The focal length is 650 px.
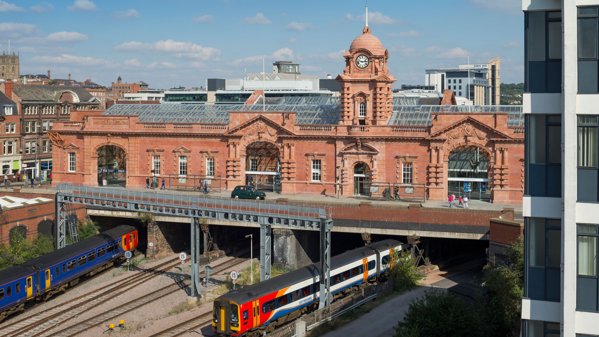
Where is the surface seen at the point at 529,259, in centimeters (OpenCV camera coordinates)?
(658, 259, 1848)

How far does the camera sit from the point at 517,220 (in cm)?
5016

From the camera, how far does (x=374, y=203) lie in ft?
188

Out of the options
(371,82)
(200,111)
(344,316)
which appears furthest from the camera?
(200,111)

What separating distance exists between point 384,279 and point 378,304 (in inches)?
235

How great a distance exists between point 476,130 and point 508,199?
707 cm

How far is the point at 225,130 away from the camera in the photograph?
6838cm

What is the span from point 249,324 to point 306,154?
105 ft

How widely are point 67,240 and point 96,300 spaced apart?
473 inches

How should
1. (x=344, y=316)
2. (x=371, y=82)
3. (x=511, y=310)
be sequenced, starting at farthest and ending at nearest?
(x=371, y=82) > (x=344, y=316) > (x=511, y=310)

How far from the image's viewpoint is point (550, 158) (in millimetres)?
18406

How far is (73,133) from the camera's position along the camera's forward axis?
2867 inches

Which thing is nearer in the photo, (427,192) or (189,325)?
(189,325)

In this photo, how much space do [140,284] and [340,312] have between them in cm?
1831

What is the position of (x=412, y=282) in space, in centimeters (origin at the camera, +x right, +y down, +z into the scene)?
(825, 828, 4712)

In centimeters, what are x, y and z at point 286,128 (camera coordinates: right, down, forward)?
(-136, -408, 6619)

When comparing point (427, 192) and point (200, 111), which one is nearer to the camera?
point (427, 192)

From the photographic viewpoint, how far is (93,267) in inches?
2020

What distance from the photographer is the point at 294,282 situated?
39.4 meters

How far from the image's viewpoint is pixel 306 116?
2808 inches

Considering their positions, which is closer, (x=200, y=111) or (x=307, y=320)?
(x=307, y=320)

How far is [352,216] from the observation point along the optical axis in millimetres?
53469

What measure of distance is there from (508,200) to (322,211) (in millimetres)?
24545
